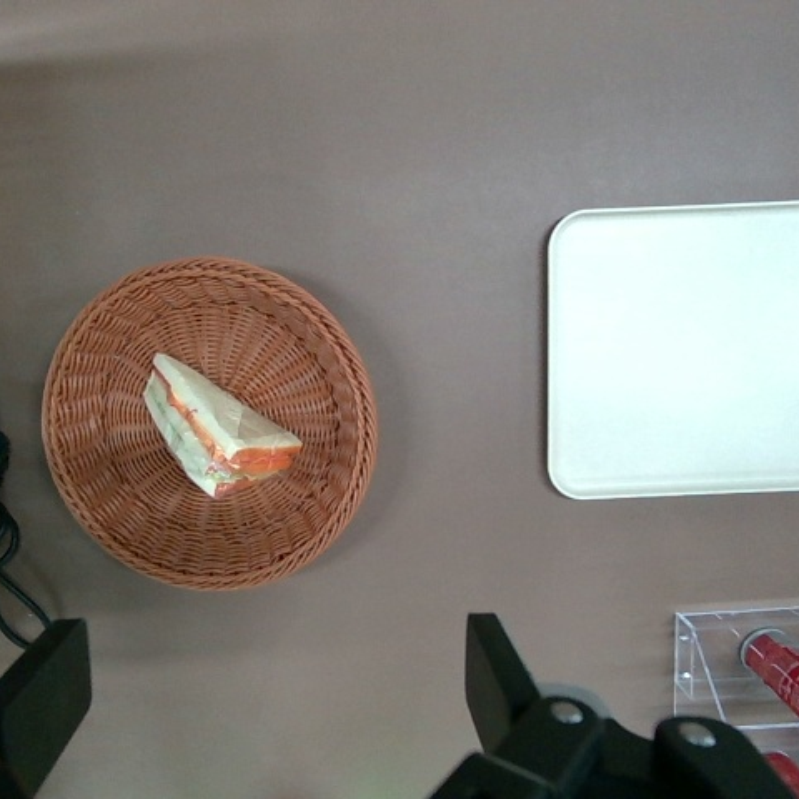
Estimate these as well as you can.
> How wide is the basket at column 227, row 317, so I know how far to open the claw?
11.3 in wide.
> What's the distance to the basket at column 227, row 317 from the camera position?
The camera is 22.9 in from the basket at column 227, row 317.
